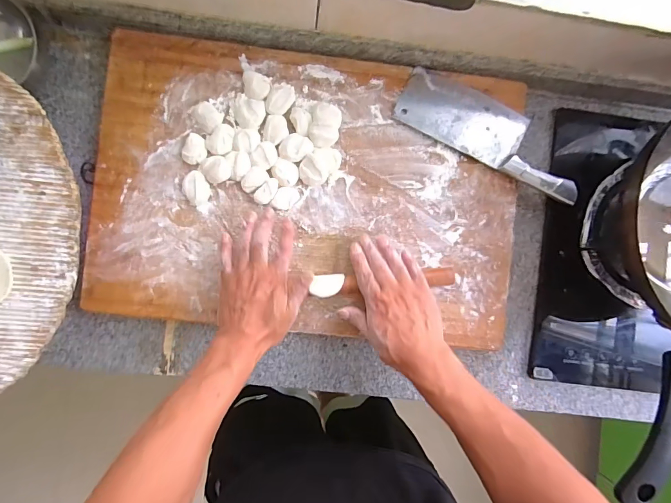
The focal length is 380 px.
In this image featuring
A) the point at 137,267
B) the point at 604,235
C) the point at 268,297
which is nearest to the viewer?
the point at 268,297

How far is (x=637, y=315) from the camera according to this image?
572 mm

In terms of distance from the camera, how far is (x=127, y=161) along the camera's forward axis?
50.2cm

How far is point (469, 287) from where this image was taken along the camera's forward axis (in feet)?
1.797

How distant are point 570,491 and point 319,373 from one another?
31.1 cm

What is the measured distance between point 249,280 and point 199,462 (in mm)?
202

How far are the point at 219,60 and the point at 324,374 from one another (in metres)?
0.469

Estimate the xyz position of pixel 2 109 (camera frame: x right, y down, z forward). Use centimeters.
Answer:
(-36.7, -15.7, 39.7)

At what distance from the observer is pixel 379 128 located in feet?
1.768

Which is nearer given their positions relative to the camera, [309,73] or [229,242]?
[229,242]

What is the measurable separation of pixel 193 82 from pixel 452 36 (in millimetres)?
359

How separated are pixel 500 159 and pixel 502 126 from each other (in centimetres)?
5.0

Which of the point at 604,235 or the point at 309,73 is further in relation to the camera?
the point at 604,235

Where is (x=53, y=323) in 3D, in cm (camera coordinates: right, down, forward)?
(-31.1, 7.9, 39.9)

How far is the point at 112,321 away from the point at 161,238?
0.143m

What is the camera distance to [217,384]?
39.8 centimetres

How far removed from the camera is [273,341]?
1.502ft

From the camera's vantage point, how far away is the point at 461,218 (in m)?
0.547

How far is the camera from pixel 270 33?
51.0 cm

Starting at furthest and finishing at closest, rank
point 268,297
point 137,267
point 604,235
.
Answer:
point 604,235 > point 137,267 > point 268,297

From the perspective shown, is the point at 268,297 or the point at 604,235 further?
the point at 604,235

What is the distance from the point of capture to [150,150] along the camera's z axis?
0.503 metres

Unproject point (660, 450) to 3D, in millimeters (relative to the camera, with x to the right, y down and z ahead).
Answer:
(335, 206, 406)
